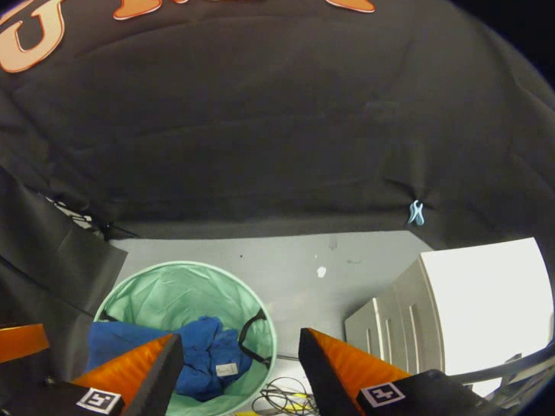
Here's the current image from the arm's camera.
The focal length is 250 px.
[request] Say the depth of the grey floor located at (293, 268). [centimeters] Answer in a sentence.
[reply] From where the picture was taken, the grey floor located at (293, 268) is about 104.9 centimeters away.
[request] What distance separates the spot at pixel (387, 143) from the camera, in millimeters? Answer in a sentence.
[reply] The camera is separated from the spot at pixel (387, 143) by 877 millimeters.
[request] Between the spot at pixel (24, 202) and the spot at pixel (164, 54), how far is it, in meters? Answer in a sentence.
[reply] The distance separating the spot at pixel (164, 54) and the spot at pixel (24, 202) is roughly 0.768 meters.
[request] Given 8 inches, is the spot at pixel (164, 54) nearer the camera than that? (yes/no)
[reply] No.
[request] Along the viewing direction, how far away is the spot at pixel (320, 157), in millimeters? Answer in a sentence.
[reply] The distance from the camera to the spot at pixel (320, 157) is 891 millimeters.
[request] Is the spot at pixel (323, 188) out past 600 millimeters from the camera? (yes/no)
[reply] Yes.
